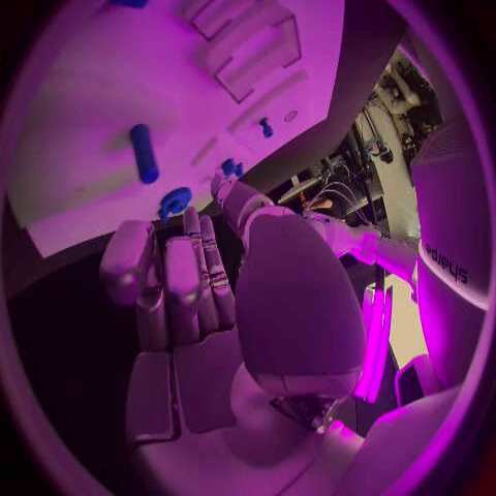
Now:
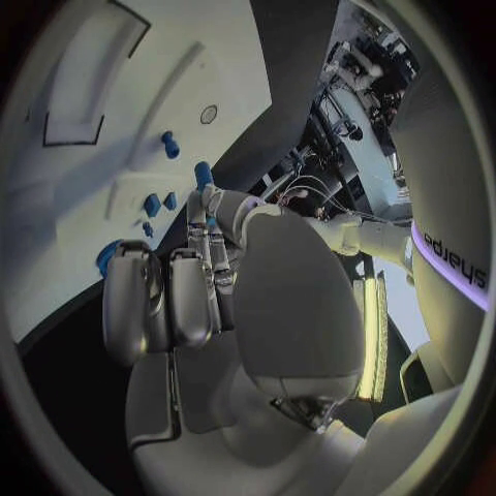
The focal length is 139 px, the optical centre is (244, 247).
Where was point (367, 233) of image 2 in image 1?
[384, 247]
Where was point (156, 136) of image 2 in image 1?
[259, 118]
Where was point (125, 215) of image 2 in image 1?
[205, 168]
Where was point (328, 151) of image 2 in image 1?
[359, 166]
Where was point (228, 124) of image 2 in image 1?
[296, 126]
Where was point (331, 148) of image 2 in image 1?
[362, 164]
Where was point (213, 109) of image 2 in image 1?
[295, 113]
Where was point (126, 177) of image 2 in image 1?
[224, 137]
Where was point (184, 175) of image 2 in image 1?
[254, 153]
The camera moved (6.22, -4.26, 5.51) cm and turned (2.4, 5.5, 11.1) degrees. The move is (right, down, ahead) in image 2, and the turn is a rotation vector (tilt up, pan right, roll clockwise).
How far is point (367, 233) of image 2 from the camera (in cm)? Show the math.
Match in image 1: (384, 247)
Lens distortion: too large to triangulate
Depth ≈ 36.2 cm
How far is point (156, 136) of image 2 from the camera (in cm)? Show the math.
Match in image 1: (259, 118)
Lens distortion: too large to triangulate
Depth ≈ 10.1 cm
